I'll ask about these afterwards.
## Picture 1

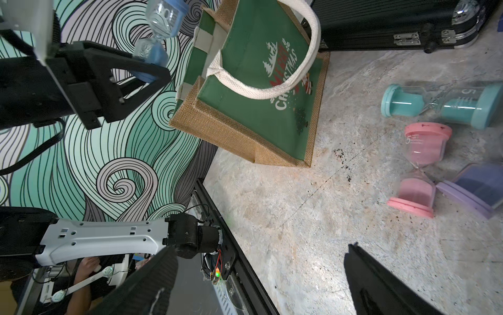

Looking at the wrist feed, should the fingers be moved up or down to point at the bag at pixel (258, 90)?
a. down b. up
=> b
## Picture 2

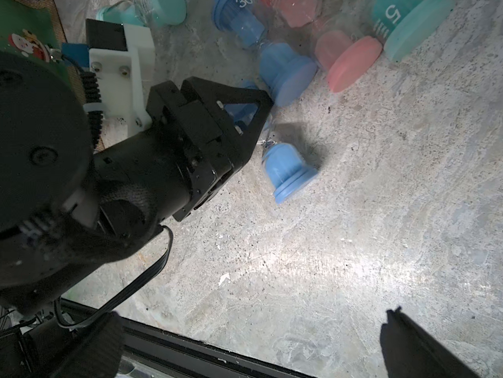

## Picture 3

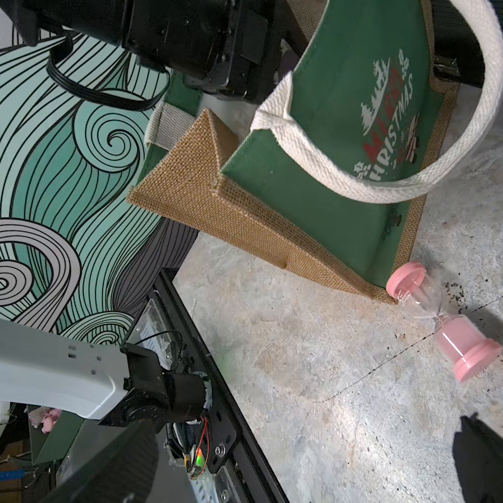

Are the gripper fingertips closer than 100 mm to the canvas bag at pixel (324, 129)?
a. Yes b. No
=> b
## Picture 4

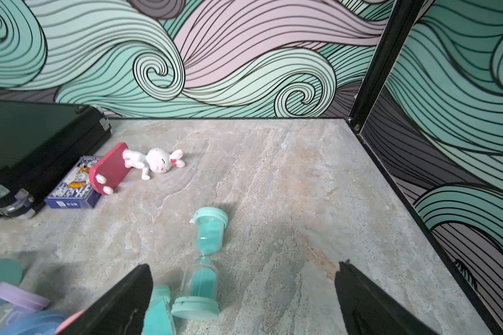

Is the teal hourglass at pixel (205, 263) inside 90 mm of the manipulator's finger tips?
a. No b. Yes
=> a
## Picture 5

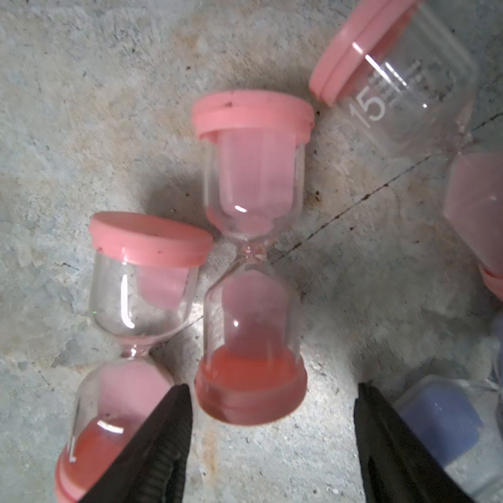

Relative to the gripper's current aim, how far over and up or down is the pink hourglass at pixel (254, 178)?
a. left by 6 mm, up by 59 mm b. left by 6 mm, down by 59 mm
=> a
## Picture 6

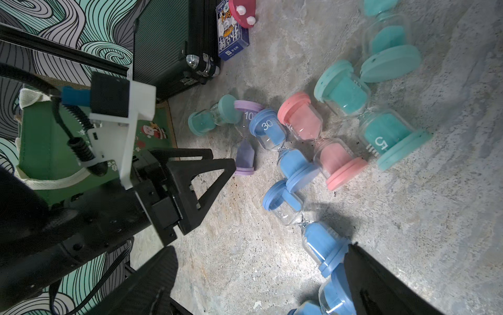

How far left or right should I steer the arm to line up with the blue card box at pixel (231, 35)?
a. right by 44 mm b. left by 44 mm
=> b
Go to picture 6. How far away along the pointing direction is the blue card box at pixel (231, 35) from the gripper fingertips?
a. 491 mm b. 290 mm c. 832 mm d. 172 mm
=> b
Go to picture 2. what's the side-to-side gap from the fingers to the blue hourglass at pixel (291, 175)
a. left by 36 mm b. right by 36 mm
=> b
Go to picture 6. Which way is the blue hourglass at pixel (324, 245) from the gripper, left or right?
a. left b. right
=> b
